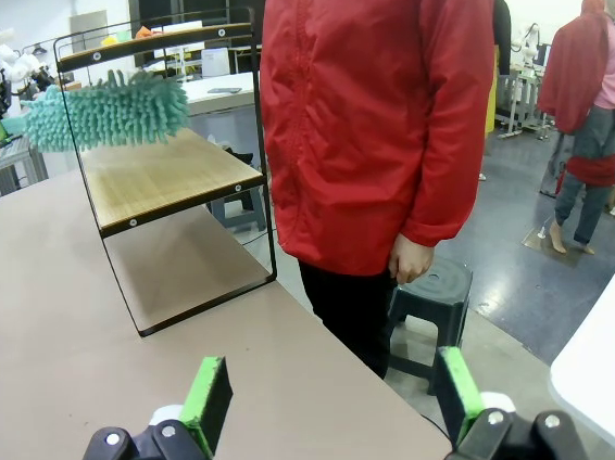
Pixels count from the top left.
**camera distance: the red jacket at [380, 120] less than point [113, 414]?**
no

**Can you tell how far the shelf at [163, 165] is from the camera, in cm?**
approximately 52.4 cm

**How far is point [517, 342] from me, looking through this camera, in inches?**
approximately 59.6 in

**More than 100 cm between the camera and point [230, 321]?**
no

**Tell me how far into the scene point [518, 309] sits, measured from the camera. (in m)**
approximately 1.698 m

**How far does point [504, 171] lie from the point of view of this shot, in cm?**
approximately 317.5 cm

